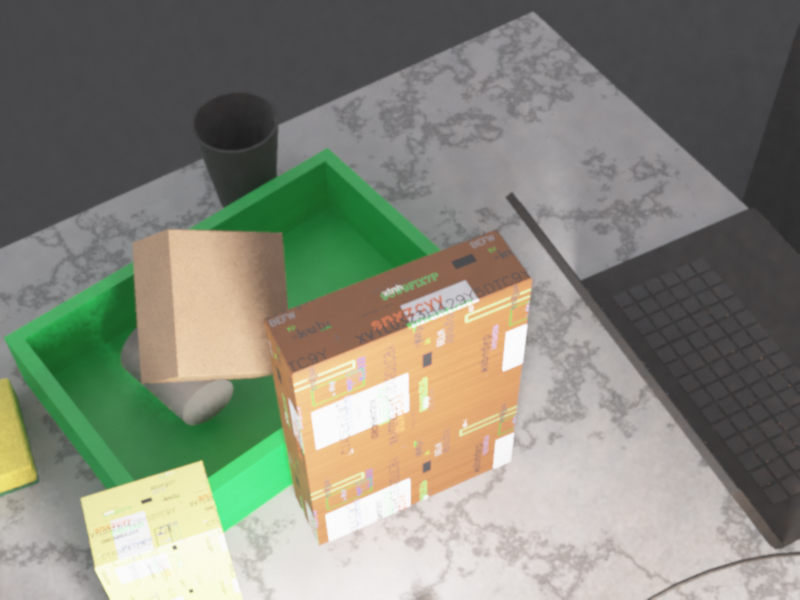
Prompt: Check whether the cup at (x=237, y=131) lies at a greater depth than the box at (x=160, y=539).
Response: Yes.

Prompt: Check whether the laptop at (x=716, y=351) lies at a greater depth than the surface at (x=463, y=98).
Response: No.

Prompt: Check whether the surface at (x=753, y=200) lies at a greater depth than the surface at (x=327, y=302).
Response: Yes.

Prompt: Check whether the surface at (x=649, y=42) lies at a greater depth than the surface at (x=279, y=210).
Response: Yes.

